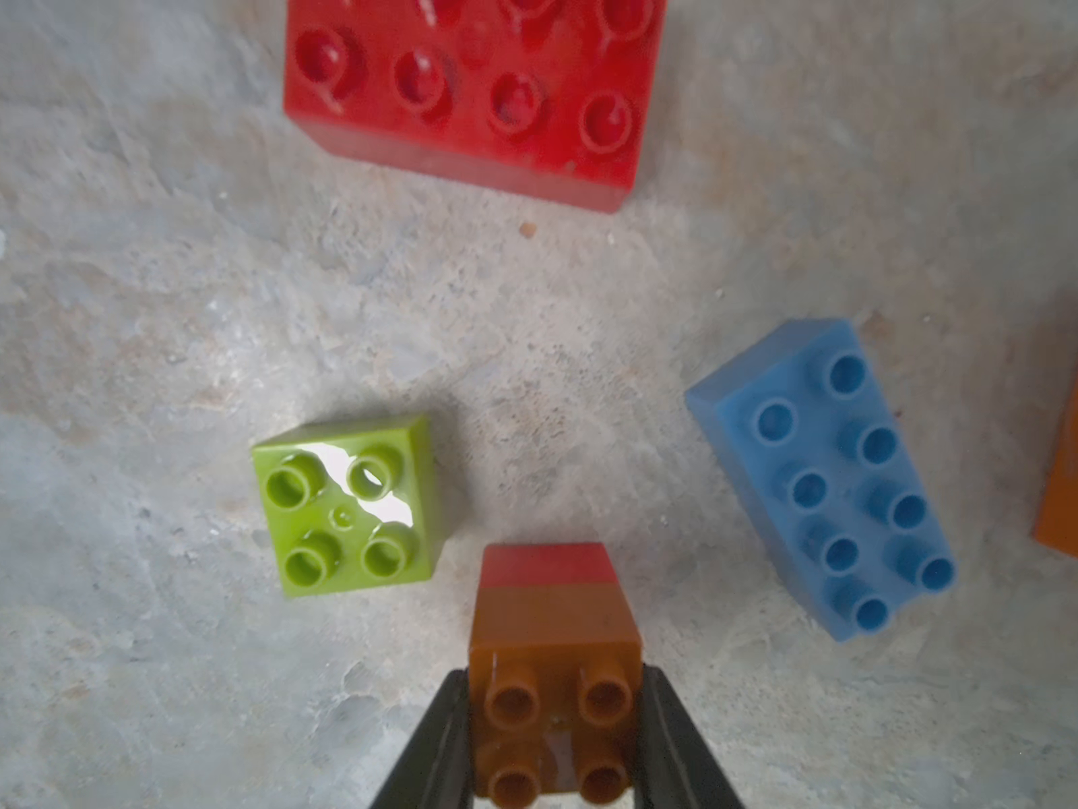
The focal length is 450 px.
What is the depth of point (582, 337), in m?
0.110
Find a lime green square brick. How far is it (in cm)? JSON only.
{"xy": [347, 504], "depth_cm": 9.6}
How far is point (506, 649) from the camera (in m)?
0.081
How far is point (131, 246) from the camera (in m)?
0.101
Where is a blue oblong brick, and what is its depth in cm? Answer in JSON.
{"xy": [828, 476], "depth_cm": 9.5}
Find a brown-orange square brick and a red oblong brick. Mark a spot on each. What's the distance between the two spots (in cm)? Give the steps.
Brown-orange square brick: pixel (555, 700), depth ~ 8.2 cm
Red oblong brick: pixel (478, 92), depth ~ 8.3 cm
Gap across the image ~ 10.4 cm
Depth gap = 8.3 - 8.2 = 0.1 cm
Total distance = sqrt(gap across the image**2 + depth gap**2) = sqrt(10.4**2 + 0.1**2) = 10.4 cm
